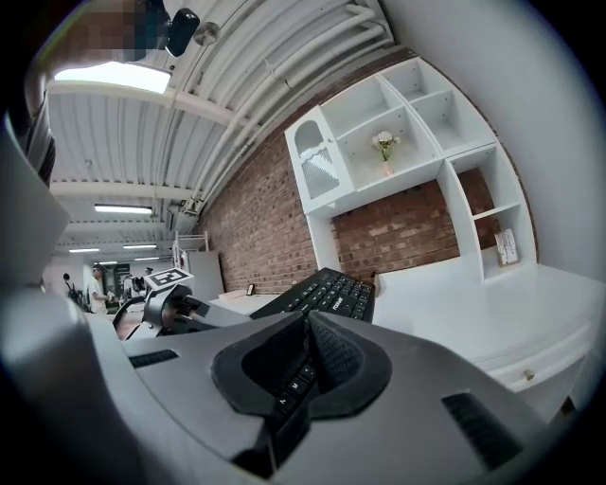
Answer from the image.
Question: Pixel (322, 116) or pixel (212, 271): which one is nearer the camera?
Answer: pixel (322, 116)

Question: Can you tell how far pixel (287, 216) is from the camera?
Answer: 1.33 m

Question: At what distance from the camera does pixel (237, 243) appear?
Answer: 1.95 m

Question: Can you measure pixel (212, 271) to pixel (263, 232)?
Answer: 1.39 m

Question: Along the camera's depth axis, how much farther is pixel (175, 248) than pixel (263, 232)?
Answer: 1.01 m

